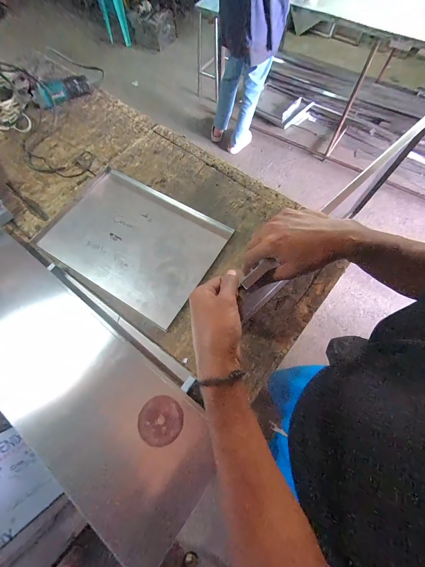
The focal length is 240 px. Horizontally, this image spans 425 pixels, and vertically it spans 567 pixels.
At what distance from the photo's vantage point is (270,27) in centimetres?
129.7

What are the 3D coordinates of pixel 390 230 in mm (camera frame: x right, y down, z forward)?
(1229, -365, 1643)

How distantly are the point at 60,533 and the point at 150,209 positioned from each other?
127.2cm

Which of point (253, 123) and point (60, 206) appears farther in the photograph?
point (253, 123)

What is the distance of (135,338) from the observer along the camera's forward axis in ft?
1.98

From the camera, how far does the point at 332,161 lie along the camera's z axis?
1888mm

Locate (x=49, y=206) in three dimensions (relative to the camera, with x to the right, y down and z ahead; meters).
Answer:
(-0.528, -0.249, 0.770)

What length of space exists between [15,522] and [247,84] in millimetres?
2447

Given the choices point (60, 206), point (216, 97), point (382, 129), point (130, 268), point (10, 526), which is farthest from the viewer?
point (216, 97)

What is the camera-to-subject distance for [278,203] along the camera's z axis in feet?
2.46

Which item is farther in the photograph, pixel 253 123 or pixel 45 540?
pixel 253 123

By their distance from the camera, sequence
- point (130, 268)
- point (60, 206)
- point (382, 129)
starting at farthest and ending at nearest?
1. point (382, 129)
2. point (60, 206)
3. point (130, 268)

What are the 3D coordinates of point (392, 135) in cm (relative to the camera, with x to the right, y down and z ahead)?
(144.4, -118.3, 190.2)

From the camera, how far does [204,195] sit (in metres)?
0.78

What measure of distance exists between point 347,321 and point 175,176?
49.75 inches

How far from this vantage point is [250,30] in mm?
1243

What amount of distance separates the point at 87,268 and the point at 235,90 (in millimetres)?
1755

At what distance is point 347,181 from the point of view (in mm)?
1842

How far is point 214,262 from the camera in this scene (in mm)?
692

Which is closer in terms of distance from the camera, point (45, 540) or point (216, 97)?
point (45, 540)

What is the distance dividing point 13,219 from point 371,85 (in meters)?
2.76

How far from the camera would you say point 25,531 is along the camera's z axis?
0.87 m

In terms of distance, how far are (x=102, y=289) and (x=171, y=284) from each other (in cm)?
18.8
